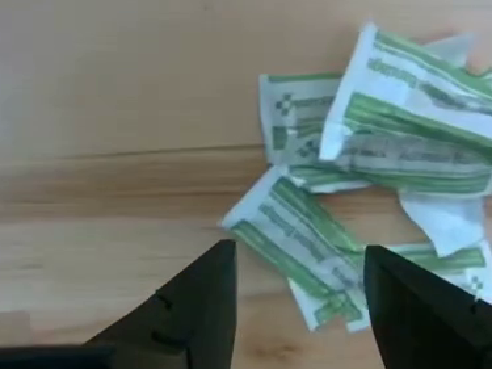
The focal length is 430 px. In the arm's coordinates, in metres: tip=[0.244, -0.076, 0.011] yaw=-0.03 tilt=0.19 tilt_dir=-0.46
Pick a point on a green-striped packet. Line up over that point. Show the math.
Green-striped packet: at (408, 96)
Spot straight below the gripper: (302, 251)
Gap right in the image ≈ 0.022 m
Gap up in the image ≈ 0.043 m
Image right, in the arm's axes = (cos(yaw), sin(yaw)) = (cos(-0.03), sin(-0.03)) = (1.000, -0.030)
Image up, in the arm's axes = (-sin(yaw), cos(yaw)) = (0.030, 1.000)
Move = gap right · image right + gap up · image up = 0.022 · (1.000, -0.030) + 0.043 · (0.030, 1.000) = (0.023, 0.042) m
Target = tip + move = (0.244, -0.076) + (0.023, 0.042) = (0.267, -0.034) m
Length of the move = √(0.023² + 0.042²) = 0.048 m
Already lined up (within 0.02 m)? 0.048 ≥ 0.02, so no
